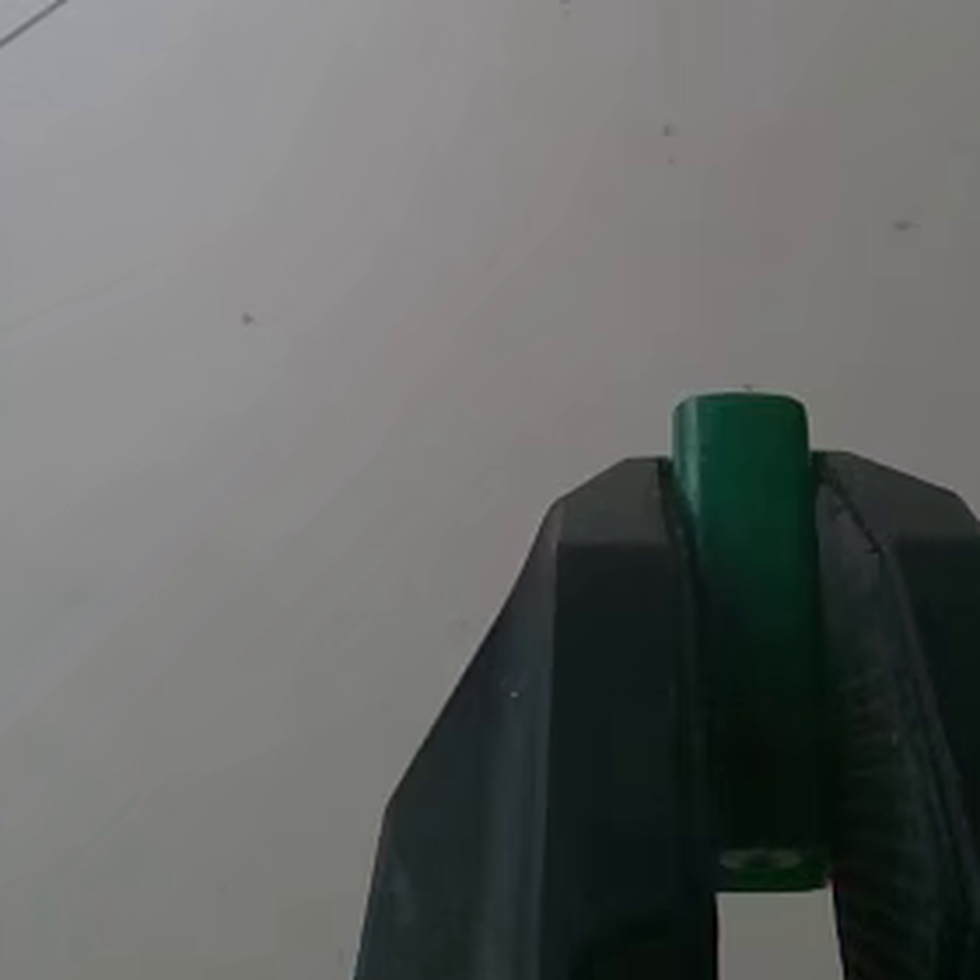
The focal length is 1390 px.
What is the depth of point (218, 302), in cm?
23.7
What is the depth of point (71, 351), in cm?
23.3
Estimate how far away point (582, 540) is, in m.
0.079
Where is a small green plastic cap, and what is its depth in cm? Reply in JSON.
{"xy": [740, 442], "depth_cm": 9.4}
